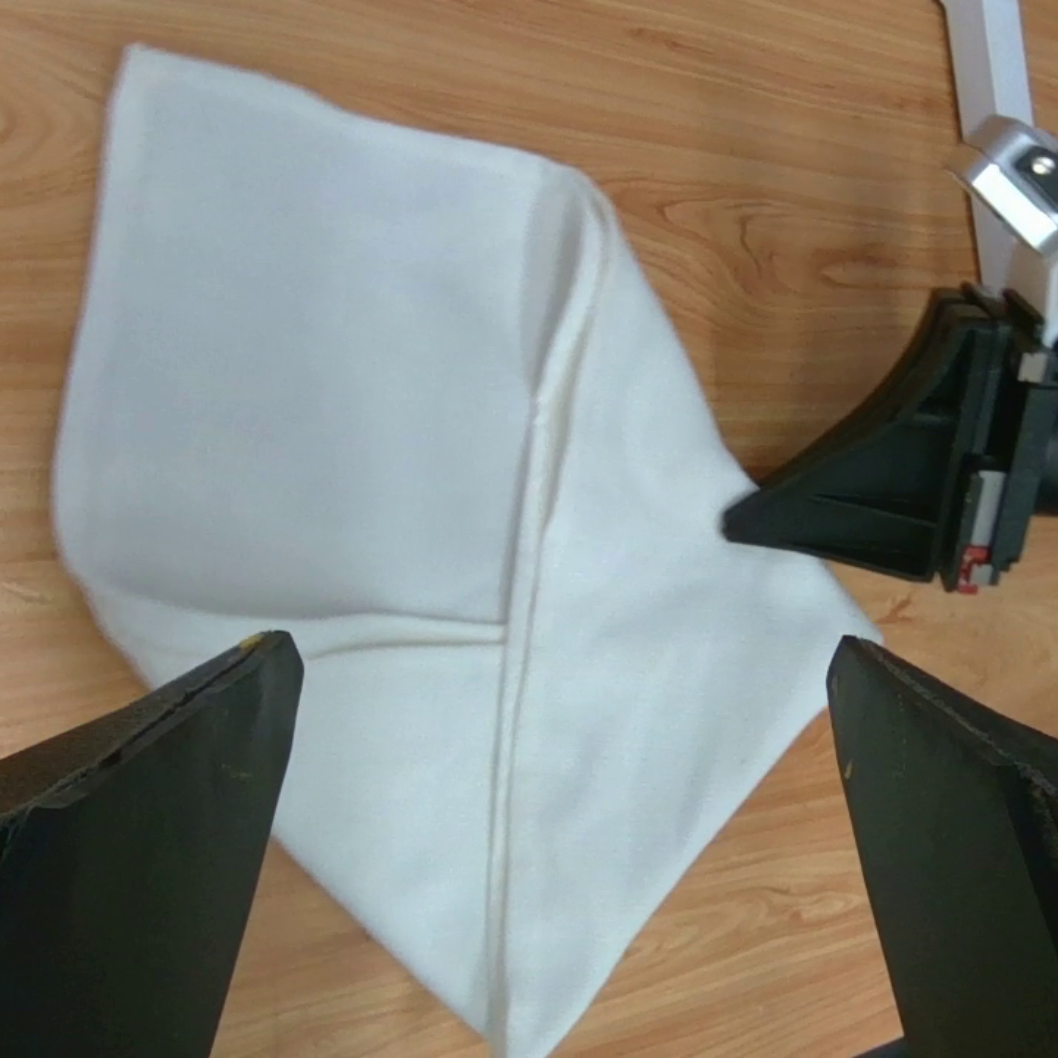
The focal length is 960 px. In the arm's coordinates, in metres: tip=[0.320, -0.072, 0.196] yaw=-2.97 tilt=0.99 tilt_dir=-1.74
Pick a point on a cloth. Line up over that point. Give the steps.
Cloth: at (394, 460)
Where the gripper would land: (309, 611)
Gap right in the image: about 0.028 m
Gap up in the image: about 0.051 m
Image right, in the arm's axes = (cos(yaw), sin(yaw)) = (cos(-2.97), sin(-2.97)) = (-0.985, -0.171)
Image up, in the arm's axes = (-sin(yaw), cos(yaw)) = (0.171, -0.985)
Move = gap right * image right + gap up * image up = 0.028 * (-0.985, -0.171) + 0.051 * (0.171, -0.985) = (-0.019, -0.055) m
Goal = tip + move = (0.320, -0.072) + (-0.019, -0.055) = (0.301, -0.127) m
Distance to move = sqrt((-0.019)^2 + (-0.055)^2) = 0.058 m
Lined up already (within 0.02 m)? 0.058 >= 0.02, so no
